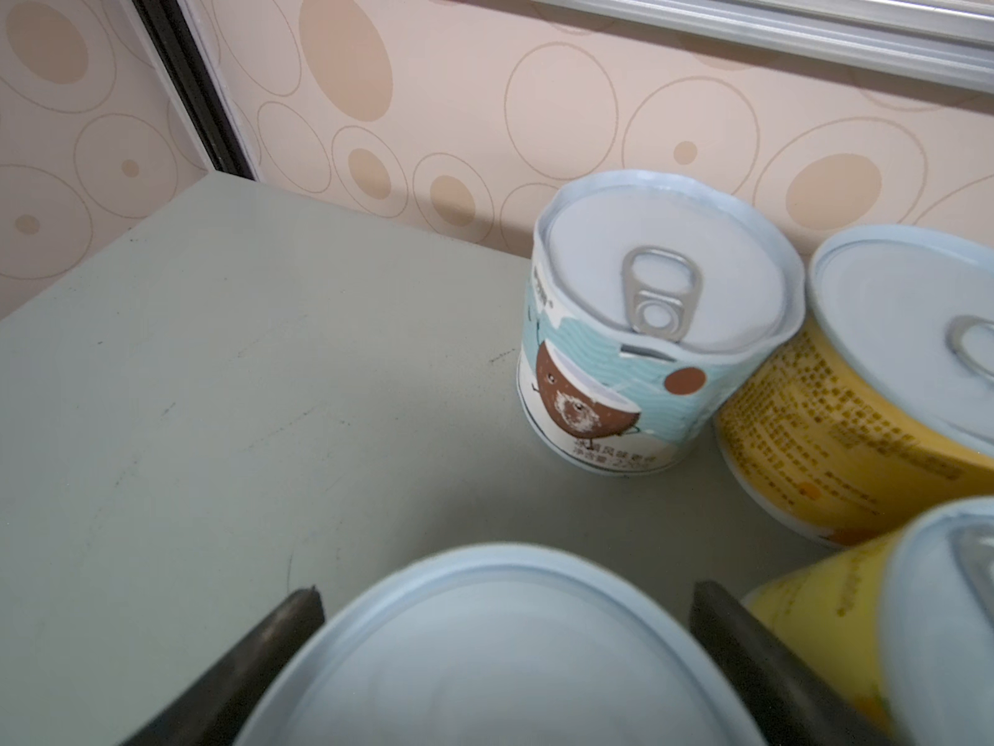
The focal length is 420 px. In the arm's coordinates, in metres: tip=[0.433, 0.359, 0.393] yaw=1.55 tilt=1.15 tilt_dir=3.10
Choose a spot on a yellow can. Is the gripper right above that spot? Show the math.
Yellow can: at (886, 418)
Where the gripper would land: (499, 630)
Gap right in the picture ≈ 0.089 m
Gap up in the picture ≈ 0.032 m
Picture right, in the arm's axes = (cos(yaw), sin(yaw)) = (cos(1.55), sin(1.55)) = (0.021, 1.000)
Picture up, in the arm's axes = (-sin(yaw), cos(yaw)) = (-1.000, 0.021)
Move = gap right × picture right + gap up × picture up = 0.089 × (0.021, 1.000) + 0.032 × (-1.000, 0.021) = (-0.030, 0.090) m
Target = tip + move = (0.433, 0.359) + (-0.030, 0.090) = (0.403, 0.449) m
Length of the move = √((-0.030)² + 0.090²) = 0.095 m
Lined up (within 0.02 m)? 0.095 ≥ 0.02, so no
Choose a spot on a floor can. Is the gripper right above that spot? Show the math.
Floor can: at (666, 283)
Where the gripper would land: (499, 630)
Gap right in the picture ≈ 0.044 m
Gap up in the picture ≈ 0.066 m
Picture right, in the arm's axes = (cos(yaw), sin(yaw)) = (cos(1.55), sin(1.55)) = (0.021, 1.000)
Picture up, in the arm's axes = (-sin(yaw), cos(yaw)) = (-1.000, 0.021)
Move = gap right × picture right + gap up × picture up = 0.044 × (0.021, 1.000) + 0.066 × (-1.000, 0.021) = (-0.065, 0.045) m
Target = tip + move = (0.433, 0.359) + (-0.065, 0.045) = (0.368, 0.404) m
Length of the move = √((-0.065)² + 0.045²) = 0.079 m
Lined up (within 0.02 m)? 0.079 ≥ 0.02, so no
